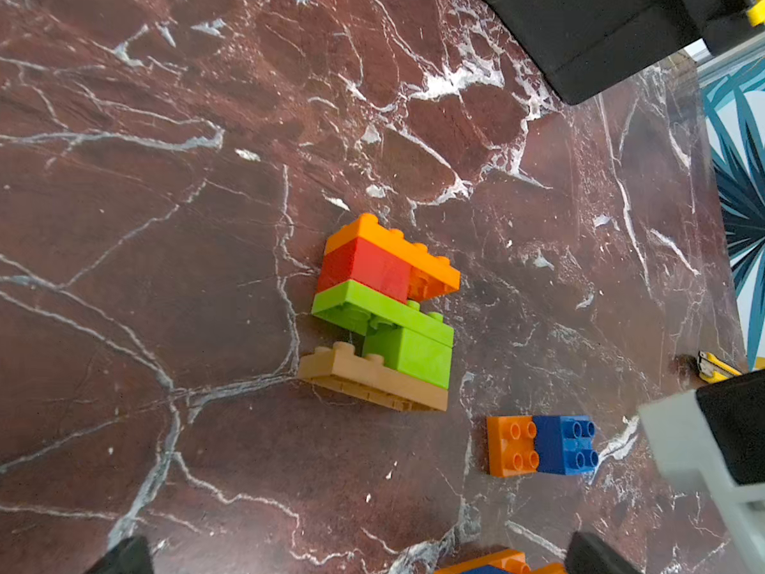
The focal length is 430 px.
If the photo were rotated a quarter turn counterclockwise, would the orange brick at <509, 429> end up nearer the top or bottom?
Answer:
top
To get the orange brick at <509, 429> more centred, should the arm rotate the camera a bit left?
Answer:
no
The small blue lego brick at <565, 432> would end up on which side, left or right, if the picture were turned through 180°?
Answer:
left
